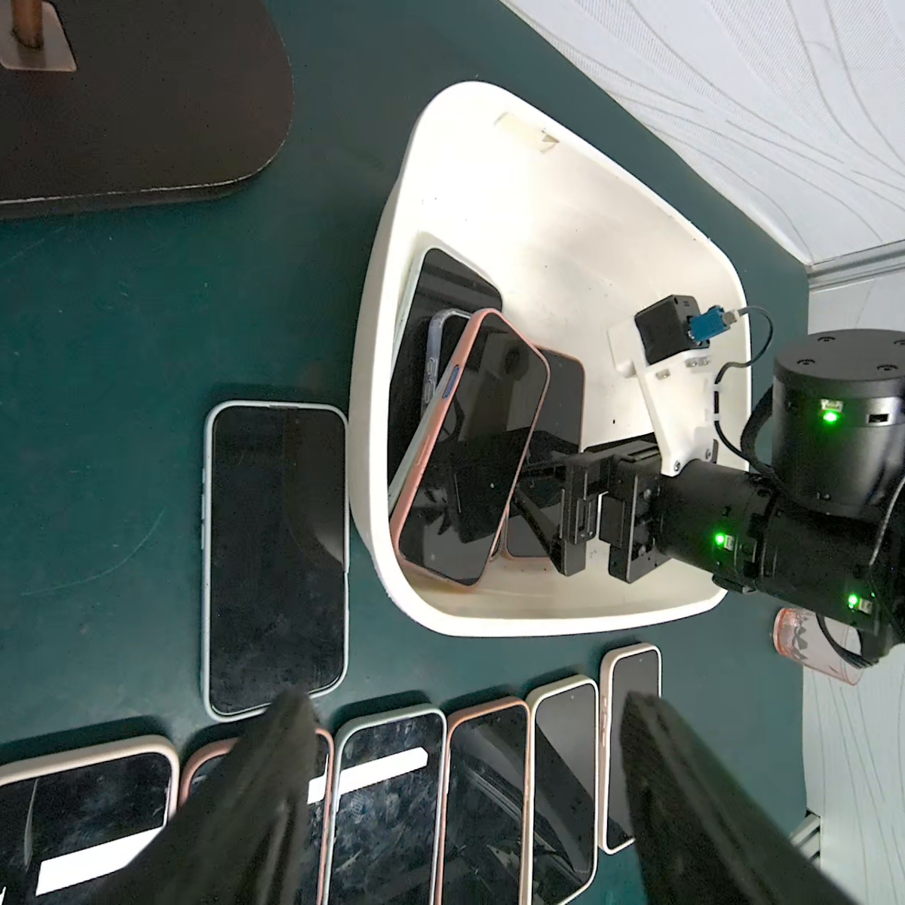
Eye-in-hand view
Query: In the direction the gripper is pointing, how far off is the top phone at x=470, y=444, in cm? A rough figure will do. Number only.
Result: 20
